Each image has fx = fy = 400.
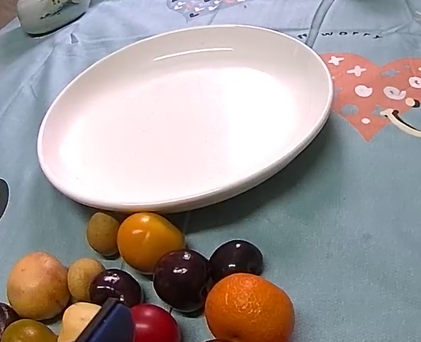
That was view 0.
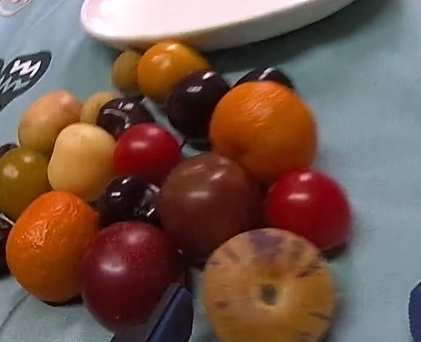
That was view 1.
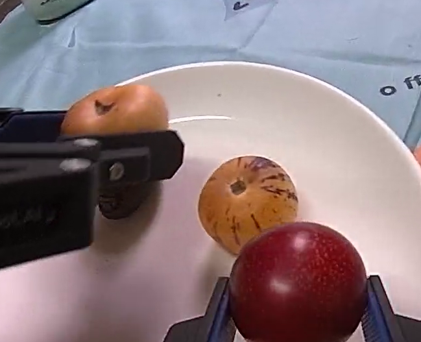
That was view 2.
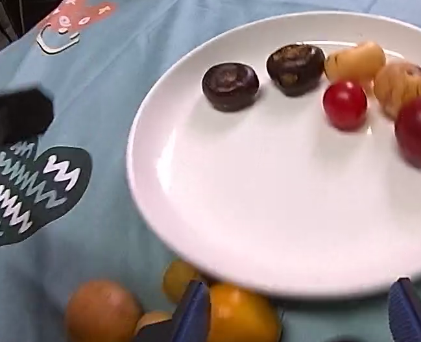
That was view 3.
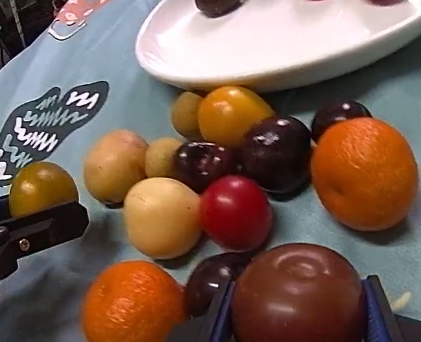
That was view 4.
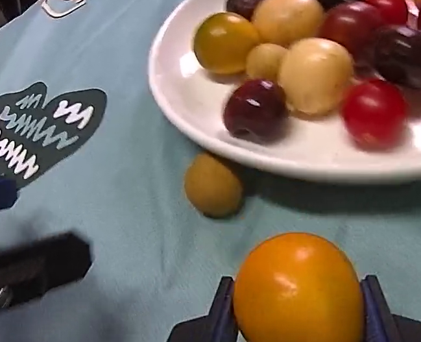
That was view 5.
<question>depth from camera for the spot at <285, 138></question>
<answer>Roughly 19.7 centimeters.</answer>
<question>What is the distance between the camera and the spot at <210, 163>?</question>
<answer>Roughly 17.7 centimeters.</answer>
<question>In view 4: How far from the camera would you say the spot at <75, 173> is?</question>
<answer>Roughly 27.9 centimeters.</answer>
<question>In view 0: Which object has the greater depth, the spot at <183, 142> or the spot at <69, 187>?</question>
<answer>The spot at <183, 142>.</answer>
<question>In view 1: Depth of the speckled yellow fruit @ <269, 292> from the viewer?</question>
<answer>Roughly 10.6 centimeters.</answer>
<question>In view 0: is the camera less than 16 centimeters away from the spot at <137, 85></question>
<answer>Nope.</answer>
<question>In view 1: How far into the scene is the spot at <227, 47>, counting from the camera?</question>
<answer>Roughly 22.9 centimeters.</answer>
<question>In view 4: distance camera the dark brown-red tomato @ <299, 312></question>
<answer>Roughly 9.0 centimeters.</answer>
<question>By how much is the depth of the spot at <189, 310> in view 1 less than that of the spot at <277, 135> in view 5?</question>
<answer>8.3 centimeters.</answer>
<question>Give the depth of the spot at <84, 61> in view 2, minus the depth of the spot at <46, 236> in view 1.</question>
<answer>21.2 centimeters.</answer>
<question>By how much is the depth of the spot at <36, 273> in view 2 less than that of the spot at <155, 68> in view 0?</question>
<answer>20.2 centimeters.</answer>
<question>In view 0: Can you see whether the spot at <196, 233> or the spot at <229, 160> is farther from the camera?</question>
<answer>The spot at <229, 160>.</answer>
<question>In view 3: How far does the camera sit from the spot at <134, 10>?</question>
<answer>Roughly 48.9 centimeters.</answer>
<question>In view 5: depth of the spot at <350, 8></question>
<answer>Roughly 19.8 centimeters.</answer>
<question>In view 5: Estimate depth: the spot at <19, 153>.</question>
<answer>Roughly 27.8 centimeters.</answer>
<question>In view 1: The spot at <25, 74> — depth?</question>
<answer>Roughly 33.0 centimeters.</answer>
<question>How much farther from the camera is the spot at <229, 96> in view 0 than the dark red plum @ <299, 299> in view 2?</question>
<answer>26.8 centimeters.</answer>
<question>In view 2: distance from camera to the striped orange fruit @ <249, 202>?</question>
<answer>Roughly 15.4 centimeters.</answer>
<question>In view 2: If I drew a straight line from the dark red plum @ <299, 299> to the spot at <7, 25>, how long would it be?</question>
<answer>Roughly 58.5 centimeters.</answer>
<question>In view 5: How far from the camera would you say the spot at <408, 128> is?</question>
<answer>Roughly 17.7 centimeters.</answer>
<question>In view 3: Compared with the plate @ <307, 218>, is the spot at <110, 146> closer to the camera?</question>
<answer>Nope.</answer>
